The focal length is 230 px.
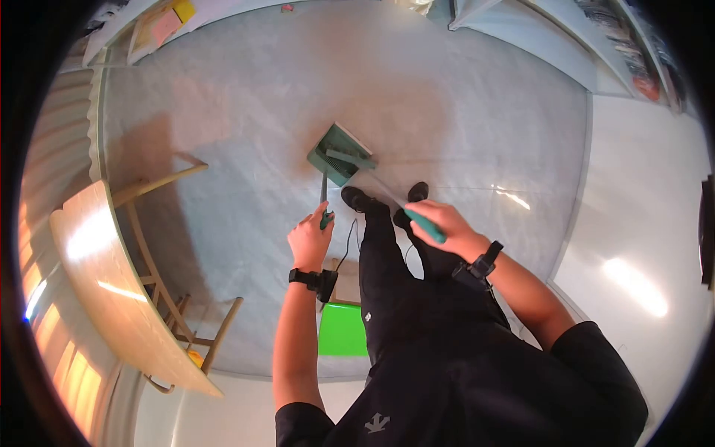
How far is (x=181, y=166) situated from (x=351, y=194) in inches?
40.07

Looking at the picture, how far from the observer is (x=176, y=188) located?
986 millimetres

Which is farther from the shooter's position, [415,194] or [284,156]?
[415,194]

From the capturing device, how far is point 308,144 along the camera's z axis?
1.099 m

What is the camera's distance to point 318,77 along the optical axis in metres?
0.950

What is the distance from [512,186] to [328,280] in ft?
4.744

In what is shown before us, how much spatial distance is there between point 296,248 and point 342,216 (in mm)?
769

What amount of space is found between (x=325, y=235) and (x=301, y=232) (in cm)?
5.3

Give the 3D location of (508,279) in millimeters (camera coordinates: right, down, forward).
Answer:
(240, 81, 338)

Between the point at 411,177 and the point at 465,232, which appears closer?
the point at 465,232

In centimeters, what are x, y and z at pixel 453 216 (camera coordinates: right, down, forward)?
(15.3, -2.9, 39.8)

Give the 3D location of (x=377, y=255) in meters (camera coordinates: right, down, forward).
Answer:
(0.024, 0.077, 0.749)

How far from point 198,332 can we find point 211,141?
66.21 inches

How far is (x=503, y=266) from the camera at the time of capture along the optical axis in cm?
34.2

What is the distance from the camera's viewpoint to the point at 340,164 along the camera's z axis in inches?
40.69

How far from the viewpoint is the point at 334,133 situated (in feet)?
3.370

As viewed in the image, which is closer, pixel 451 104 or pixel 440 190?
pixel 451 104

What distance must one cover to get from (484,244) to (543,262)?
1992mm

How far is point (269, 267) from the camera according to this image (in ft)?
4.472

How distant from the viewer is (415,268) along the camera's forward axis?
1112 mm

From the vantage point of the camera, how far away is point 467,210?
4.529 feet
